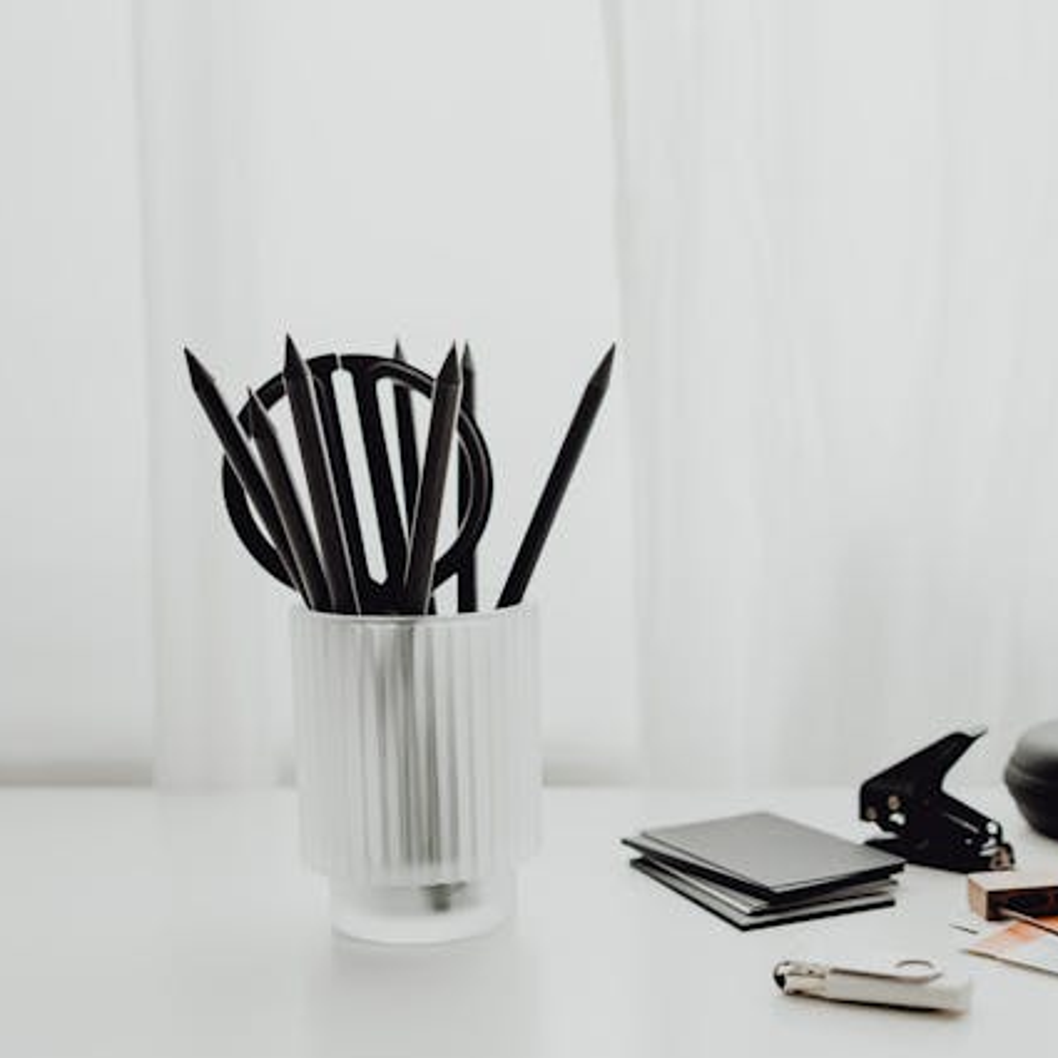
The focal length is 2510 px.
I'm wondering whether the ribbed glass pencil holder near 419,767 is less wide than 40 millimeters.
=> No.
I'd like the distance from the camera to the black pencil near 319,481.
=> 85.9 centimeters.
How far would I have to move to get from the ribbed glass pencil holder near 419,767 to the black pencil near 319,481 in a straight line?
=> 10.6 centimeters.
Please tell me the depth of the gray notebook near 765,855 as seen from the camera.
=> 95.4 centimeters.
